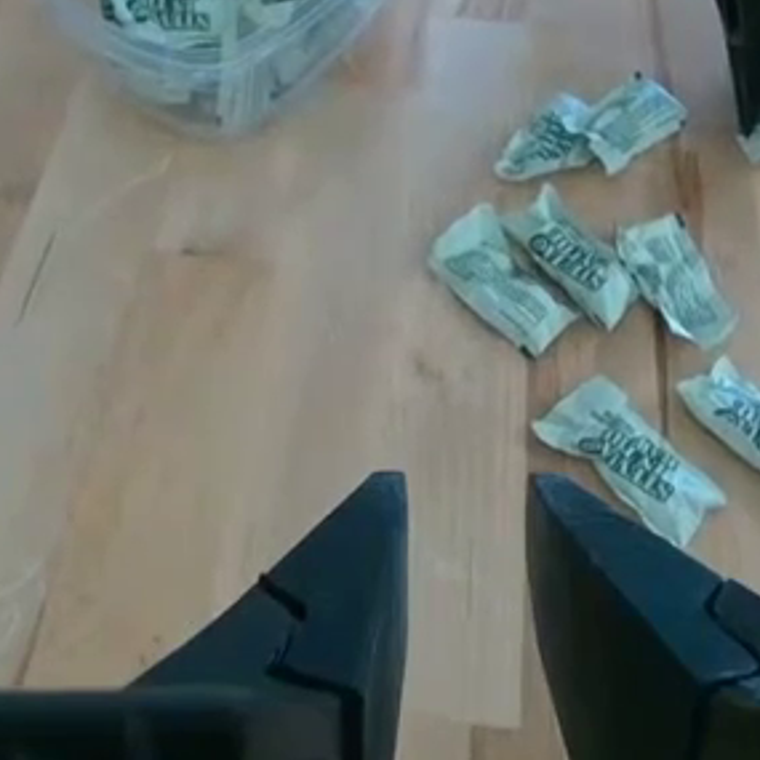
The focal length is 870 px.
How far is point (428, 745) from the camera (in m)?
0.225
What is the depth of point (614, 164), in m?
0.325
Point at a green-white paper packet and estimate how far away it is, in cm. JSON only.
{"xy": [596, 428], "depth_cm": 27.1}
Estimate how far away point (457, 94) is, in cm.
34.7
